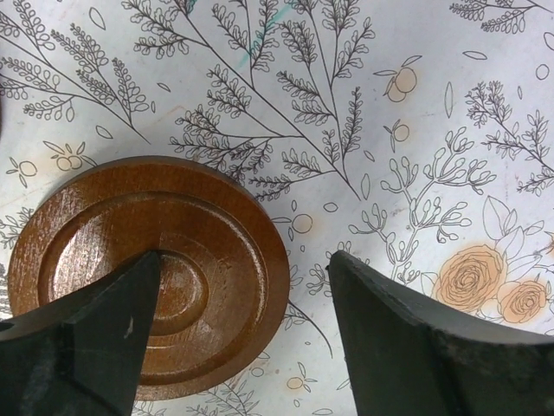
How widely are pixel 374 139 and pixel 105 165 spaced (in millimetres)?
105

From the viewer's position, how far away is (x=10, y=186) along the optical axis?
128 millimetres

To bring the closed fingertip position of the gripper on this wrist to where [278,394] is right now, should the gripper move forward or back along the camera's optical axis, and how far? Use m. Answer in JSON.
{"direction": "forward", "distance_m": 0.046}

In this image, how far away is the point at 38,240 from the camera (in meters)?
0.13

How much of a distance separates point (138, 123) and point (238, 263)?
66 mm

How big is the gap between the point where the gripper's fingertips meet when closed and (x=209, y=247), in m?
0.01

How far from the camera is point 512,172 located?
0.18 m

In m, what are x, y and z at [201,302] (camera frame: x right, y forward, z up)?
(-0.032, 0.155, -0.040)

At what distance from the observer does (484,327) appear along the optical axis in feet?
0.25

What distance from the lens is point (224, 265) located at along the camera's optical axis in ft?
0.49

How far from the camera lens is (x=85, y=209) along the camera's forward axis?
5.11 inches

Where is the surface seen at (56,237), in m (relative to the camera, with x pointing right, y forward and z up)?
(-0.081, 0.131, -0.011)

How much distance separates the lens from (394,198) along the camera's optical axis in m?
0.17

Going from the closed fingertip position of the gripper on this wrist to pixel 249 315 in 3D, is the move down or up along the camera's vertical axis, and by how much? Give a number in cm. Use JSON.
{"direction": "down", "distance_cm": 2.7}

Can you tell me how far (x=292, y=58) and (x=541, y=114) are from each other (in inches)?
4.51

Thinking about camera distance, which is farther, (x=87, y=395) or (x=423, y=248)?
(x=423, y=248)

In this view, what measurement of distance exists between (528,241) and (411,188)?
0.08 m

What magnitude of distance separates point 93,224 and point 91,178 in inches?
0.70

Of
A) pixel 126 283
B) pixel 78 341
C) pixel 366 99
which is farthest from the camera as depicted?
pixel 366 99

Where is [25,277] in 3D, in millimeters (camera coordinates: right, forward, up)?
(-95, 132, -26)

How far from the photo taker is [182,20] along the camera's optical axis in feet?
0.41

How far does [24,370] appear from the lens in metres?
0.06

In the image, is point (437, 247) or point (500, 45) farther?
point (437, 247)

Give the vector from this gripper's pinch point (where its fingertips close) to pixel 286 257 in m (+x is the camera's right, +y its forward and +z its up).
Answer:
(0.017, 0.007, -0.001)

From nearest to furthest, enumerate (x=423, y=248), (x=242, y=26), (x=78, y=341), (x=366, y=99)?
(x=78, y=341)
(x=242, y=26)
(x=366, y=99)
(x=423, y=248)

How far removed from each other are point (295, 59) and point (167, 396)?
15.3 centimetres

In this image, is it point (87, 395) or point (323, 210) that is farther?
point (323, 210)
